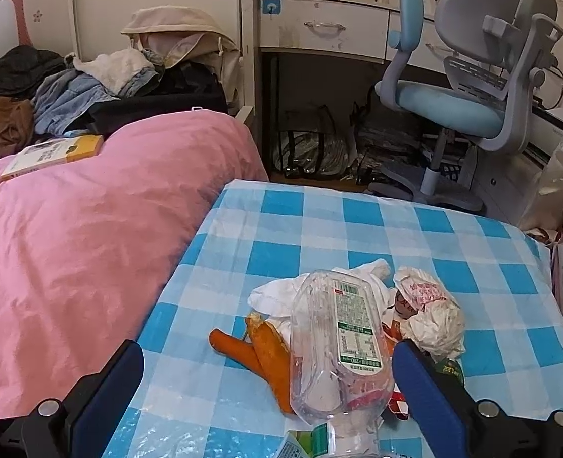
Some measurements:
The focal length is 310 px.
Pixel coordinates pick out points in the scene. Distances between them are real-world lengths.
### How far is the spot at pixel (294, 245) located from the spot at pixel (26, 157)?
63.2 centimetres

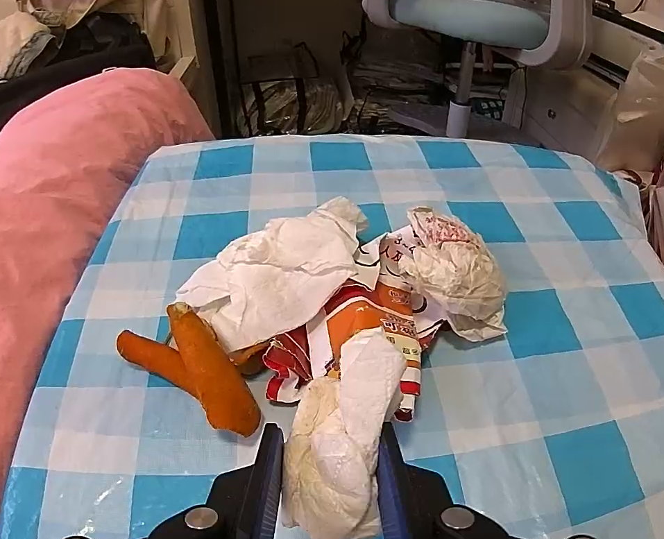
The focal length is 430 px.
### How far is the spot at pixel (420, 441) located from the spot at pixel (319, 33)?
151.4 centimetres

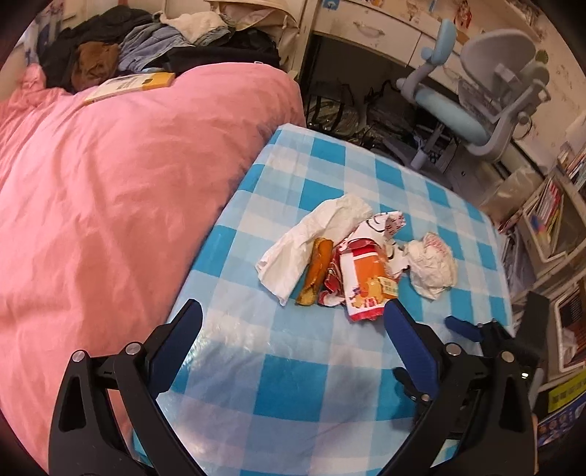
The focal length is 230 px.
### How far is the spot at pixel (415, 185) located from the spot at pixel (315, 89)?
113.3 centimetres

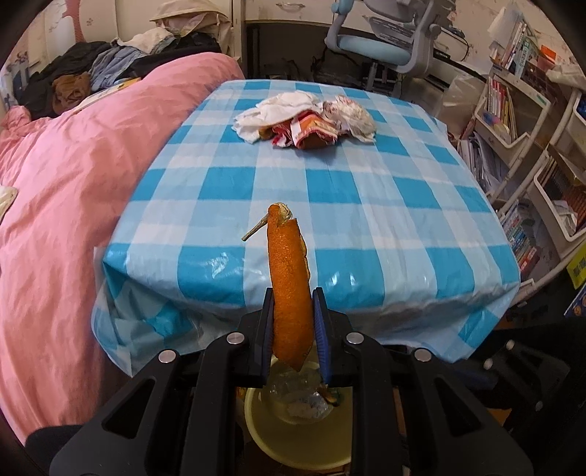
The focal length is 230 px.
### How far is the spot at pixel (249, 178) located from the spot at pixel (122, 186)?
16.0 centimetres

